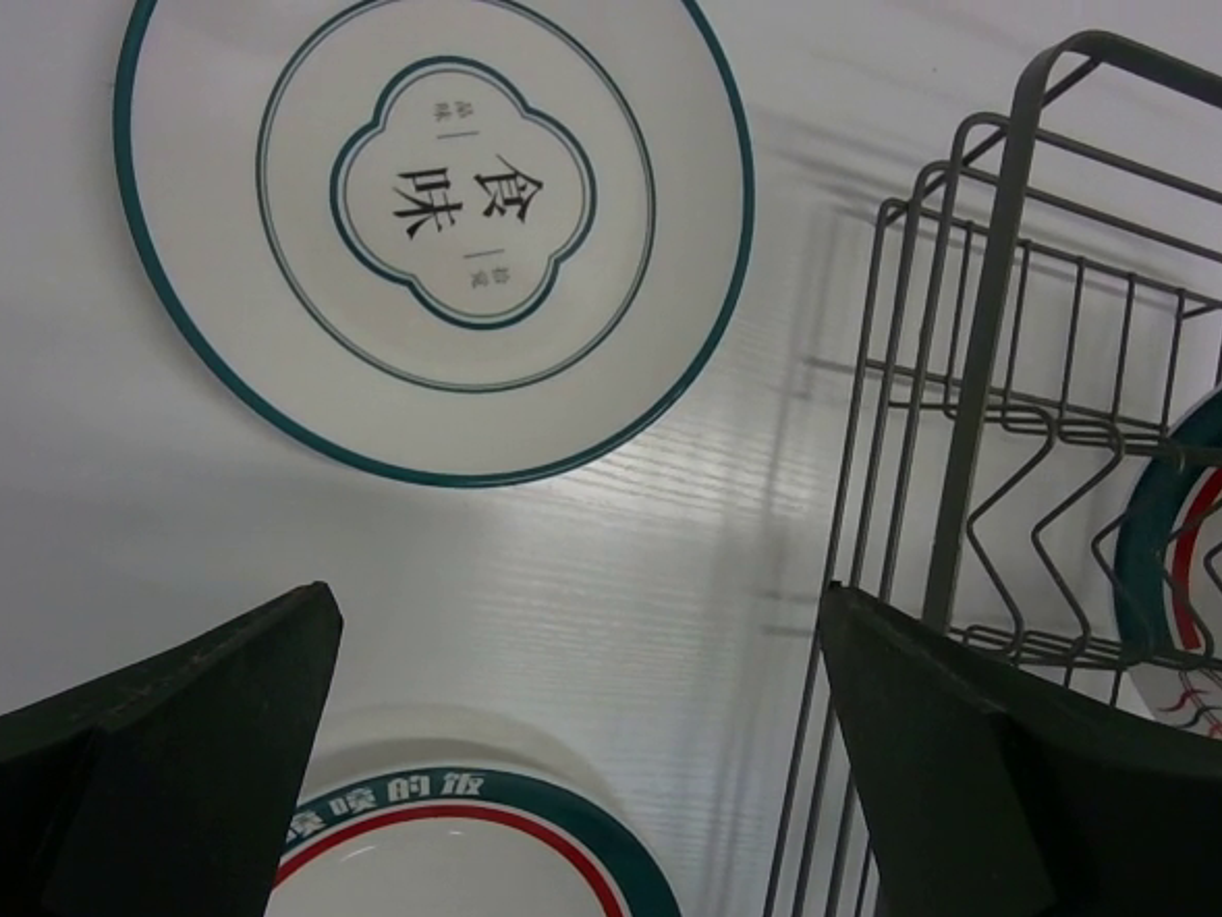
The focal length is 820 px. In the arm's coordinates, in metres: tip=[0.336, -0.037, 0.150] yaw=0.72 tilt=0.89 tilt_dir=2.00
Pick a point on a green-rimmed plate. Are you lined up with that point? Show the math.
Green-rimmed plate: pixel (445, 229)
Going straight down, the gripper lands at: (457, 542)
Error right in the image ≈ -0.003 m
Error up in the image ≈ 0.105 m
Image right, in the arm's axes = (cos(yaw), sin(yaw)) = (cos(0.72), sin(0.72)) = (0.752, 0.659)
Image up, in the arm's axes = (-sin(yaw), cos(yaw)) = (-0.659, 0.752)
Move = error right · image right + error up · image up = -0.003 · (0.752, 0.659) + 0.105 · (-0.659, 0.752) = (-0.071, 0.077) m
Goal = tip + move = (0.336, -0.037) + (-0.071, 0.077) = (0.265, 0.040) m
Length of the move = √((-0.071)² + 0.077²) = 0.105 m
Lined up (within 0.02 m)? 0.105 ≥ 0.02, so no
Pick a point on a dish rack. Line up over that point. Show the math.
Dish rack: pixel (1048, 316)
Going straight down, the gripper lands at: (457, 542)
Error right in the image ≈ 0.260 m
Error up in the image ≈ 0.090 m
Image right, in the arm's axes = (cos(yaw), sin(yaw)) = (cos(0.72), sin(0.72)) = (0.752, 0.659)
Image up, in the arm's axes = (-sin(yaw), cos(yaw)) = (-0.659, 0.752)
Move = error right · image right + error up · image up = 0.260 · (0.752, 0.659) + 0.090 · (-0.659, 0.752) = (0.136, 0.239) m
Goal = tip + move = (0.336, -0.037) + (0.136, 0.239) = (0.472, 0.202) m
Length of the move = √(0.136² + 0.239²) = 0.275 m
Already lined up (within 0.02 m)? 0.275 ≥ 0.02, so no
